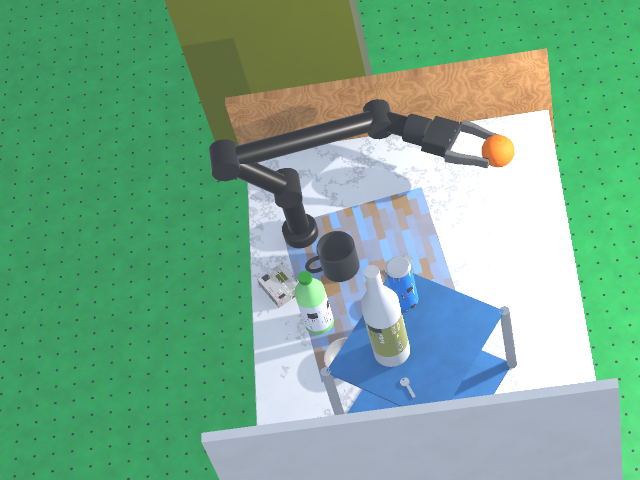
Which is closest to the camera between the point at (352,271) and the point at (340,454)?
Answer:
The point at (340,454).
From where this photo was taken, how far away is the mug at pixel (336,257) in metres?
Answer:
3.84 m.
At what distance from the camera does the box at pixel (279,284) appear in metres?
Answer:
3.80 m.
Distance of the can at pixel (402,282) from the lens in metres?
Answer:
3.38 m.
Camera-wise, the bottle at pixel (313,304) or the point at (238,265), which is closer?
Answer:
The bottle at pixel (313,304).
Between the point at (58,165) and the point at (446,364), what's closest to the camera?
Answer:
The point at (446,364).
